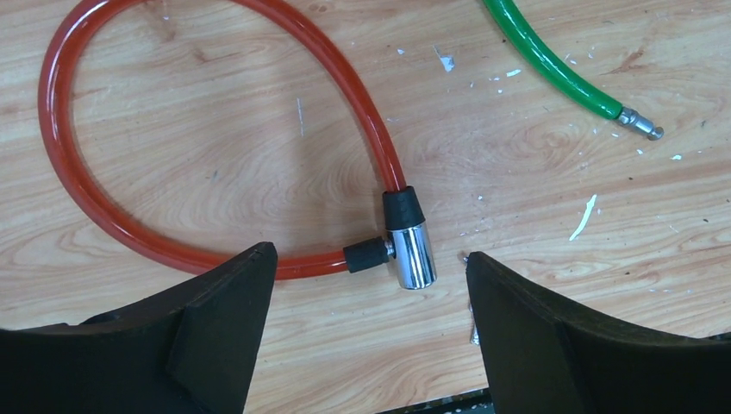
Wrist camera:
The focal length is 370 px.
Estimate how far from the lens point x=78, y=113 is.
Around 0.215m.

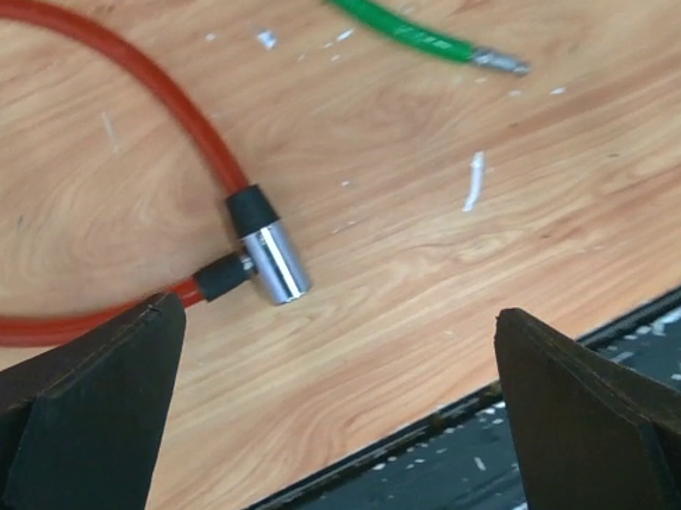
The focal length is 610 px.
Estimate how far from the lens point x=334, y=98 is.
Around 0.320m.

